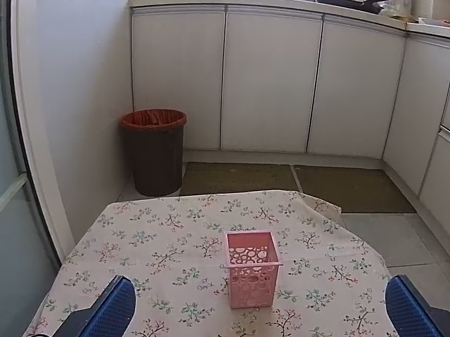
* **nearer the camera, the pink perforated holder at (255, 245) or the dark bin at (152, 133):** The pink perforated holder.
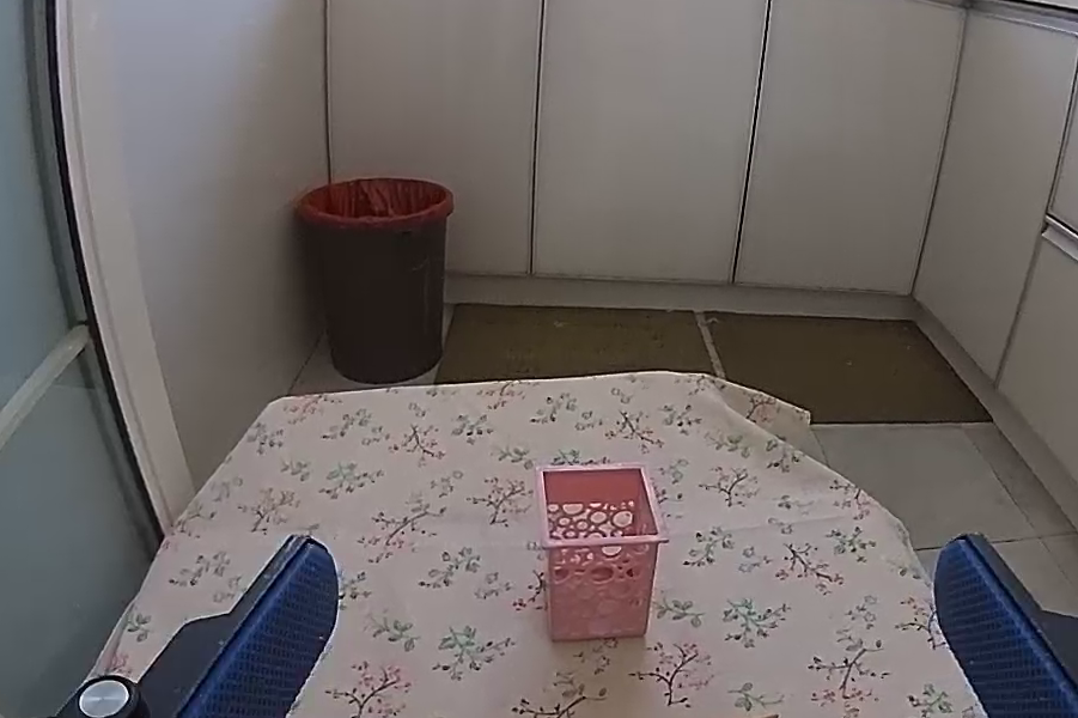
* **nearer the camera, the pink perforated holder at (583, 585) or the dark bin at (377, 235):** The pink perforated holder.
